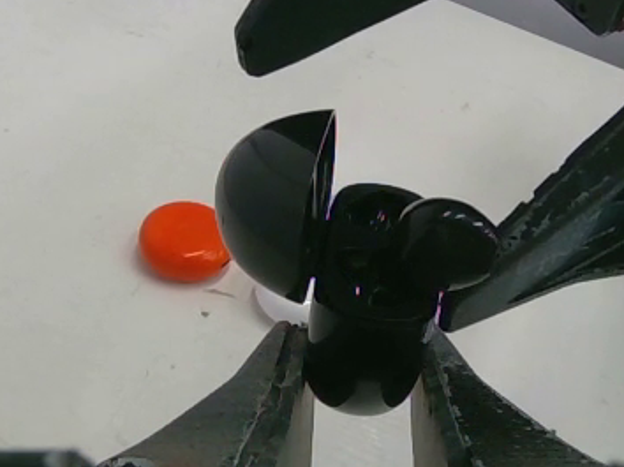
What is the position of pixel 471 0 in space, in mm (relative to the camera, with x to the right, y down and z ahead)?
(170, -247, 731)

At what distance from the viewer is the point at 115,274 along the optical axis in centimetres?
35.7

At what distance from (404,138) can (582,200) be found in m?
0.403

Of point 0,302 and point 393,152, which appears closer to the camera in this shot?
point 0,302

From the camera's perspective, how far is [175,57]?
1.718ft

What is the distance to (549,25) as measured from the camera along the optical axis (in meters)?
0.715

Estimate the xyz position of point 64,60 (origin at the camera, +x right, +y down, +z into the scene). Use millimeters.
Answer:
(-170, -119, 492)

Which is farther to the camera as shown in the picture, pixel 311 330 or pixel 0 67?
pixel 0 67

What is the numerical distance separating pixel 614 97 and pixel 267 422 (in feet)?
2.058

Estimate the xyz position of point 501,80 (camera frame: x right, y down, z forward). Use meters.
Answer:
(0.169, -0.136, 0.607)

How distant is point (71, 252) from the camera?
1.191 feet

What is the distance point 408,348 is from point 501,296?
0.023m

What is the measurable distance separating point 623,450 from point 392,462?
12.4 centimetres

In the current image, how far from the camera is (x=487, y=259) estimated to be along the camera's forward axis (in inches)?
4.18

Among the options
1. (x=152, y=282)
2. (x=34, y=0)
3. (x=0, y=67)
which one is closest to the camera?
(x=152, y=282)

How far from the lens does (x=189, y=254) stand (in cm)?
35.3

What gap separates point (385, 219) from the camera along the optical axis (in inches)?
5.00

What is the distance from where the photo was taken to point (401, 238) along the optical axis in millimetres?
110

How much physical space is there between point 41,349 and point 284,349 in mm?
227

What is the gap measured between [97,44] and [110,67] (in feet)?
0.101

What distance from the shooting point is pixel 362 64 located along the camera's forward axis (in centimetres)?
57.4

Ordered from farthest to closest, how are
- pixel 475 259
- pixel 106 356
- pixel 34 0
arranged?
pixel 34 0, pixel 106 356, pixel 475 259

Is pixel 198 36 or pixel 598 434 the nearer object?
pixel 598 434
